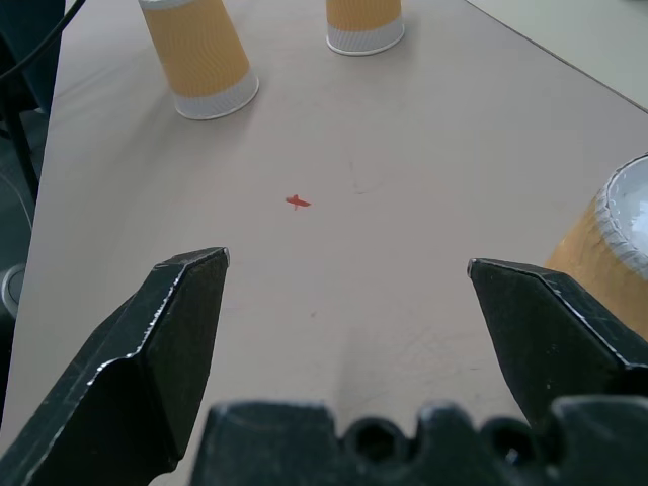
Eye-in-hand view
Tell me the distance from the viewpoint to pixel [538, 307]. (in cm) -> 7.5 cm
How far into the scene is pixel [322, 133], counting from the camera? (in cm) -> 29.6 cm
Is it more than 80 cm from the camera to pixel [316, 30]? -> no
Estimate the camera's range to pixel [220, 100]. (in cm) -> 30.6 cm
